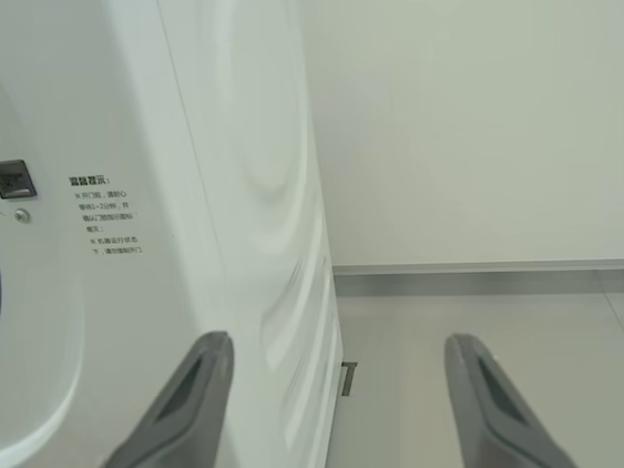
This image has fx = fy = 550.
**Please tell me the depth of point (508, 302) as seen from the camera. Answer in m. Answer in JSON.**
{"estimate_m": 1.030}

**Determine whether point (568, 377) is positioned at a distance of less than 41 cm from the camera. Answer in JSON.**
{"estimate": false}

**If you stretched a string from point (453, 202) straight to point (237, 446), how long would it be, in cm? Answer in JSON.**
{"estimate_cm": 69.3}

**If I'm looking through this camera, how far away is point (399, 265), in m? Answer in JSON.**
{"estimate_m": 1.025}

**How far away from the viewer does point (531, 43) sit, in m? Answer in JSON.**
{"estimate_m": 0.855}

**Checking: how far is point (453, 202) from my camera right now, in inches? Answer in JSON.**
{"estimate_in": 37.9}

